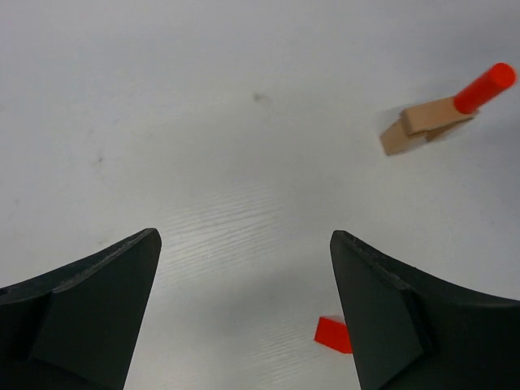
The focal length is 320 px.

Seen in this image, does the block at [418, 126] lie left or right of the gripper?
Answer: right
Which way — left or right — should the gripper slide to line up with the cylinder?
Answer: right
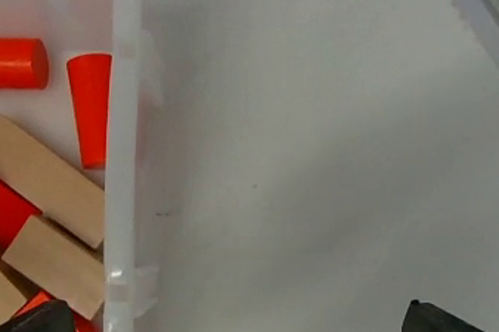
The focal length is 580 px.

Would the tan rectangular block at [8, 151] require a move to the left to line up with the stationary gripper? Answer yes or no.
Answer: no
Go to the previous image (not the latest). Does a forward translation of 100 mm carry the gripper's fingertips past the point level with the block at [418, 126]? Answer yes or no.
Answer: no
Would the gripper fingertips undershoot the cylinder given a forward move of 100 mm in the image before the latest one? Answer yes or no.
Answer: yes
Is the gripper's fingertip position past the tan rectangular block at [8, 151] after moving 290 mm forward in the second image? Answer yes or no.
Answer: yes
